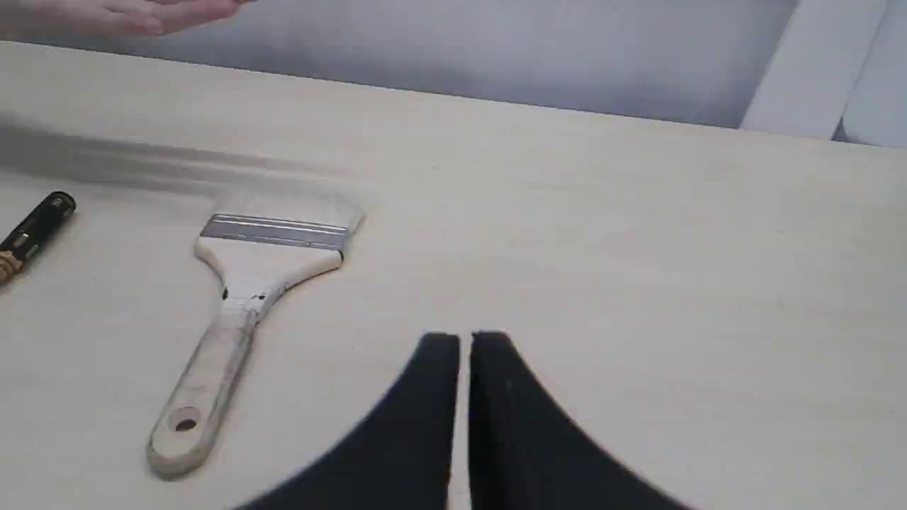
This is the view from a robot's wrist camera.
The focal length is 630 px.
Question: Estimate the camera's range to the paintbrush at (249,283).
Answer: 38.7 cm

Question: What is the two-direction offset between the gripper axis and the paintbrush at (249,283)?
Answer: 12.9 cm left and 9.8 cm down

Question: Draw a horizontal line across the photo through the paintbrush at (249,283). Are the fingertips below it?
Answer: yes

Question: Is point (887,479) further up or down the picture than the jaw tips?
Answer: down

